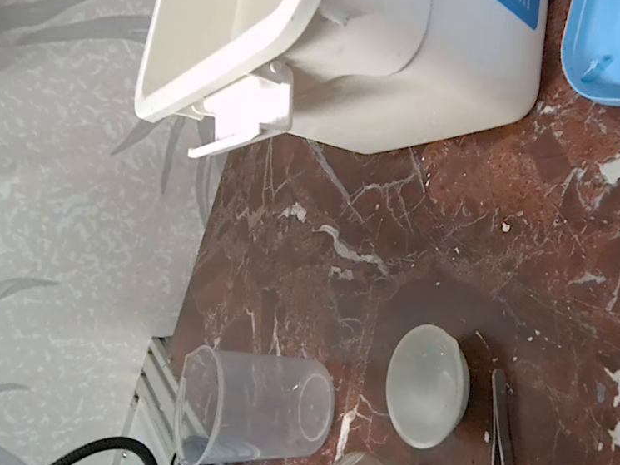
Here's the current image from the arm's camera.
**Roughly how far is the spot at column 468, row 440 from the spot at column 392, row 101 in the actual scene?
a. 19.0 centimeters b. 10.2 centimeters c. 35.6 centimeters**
a

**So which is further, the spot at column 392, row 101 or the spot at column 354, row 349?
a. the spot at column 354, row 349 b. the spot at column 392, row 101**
a

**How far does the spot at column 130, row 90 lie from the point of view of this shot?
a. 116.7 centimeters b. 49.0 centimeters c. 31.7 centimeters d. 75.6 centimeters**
d

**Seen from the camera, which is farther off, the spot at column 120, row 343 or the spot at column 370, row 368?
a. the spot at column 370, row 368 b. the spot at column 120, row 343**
b

